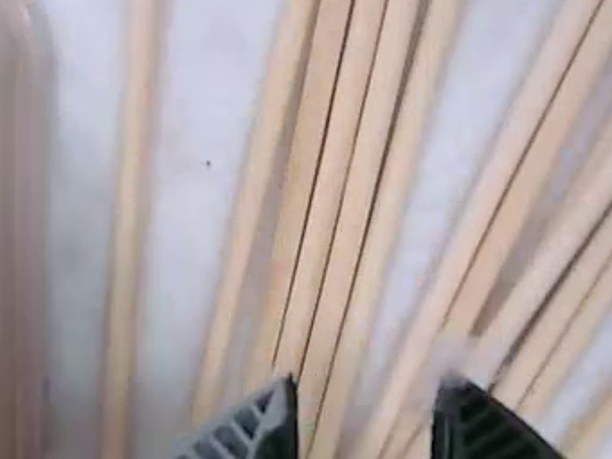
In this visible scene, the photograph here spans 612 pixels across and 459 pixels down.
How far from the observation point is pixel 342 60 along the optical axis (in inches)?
6.55

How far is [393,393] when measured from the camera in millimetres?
189

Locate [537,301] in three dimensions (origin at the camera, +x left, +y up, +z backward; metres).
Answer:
(-0.050, -0.016, -0.175)

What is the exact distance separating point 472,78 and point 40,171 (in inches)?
3.73

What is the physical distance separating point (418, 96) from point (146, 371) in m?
0.091

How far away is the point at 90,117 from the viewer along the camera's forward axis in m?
0.177

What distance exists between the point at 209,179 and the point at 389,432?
0.073 meters

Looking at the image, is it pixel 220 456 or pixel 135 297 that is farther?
pixel 135 297

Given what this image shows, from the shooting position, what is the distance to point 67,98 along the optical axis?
0.176m

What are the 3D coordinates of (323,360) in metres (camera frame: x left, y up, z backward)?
(-0.004, -0.030, -0.187)

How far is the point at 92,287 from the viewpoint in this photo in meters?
0.190

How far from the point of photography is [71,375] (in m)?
0.198

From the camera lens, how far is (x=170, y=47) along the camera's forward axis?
172 mm

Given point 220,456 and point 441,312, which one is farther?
point 441,312

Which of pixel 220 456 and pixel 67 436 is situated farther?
pixel 67 436

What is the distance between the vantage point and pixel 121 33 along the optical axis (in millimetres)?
172

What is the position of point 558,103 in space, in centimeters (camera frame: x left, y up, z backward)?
(-5.1, 2.5, -16.4)

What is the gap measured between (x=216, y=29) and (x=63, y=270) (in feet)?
0.216

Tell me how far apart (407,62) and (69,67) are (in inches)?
2.79

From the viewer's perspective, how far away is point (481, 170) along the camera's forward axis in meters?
0.172

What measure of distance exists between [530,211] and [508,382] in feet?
0.130
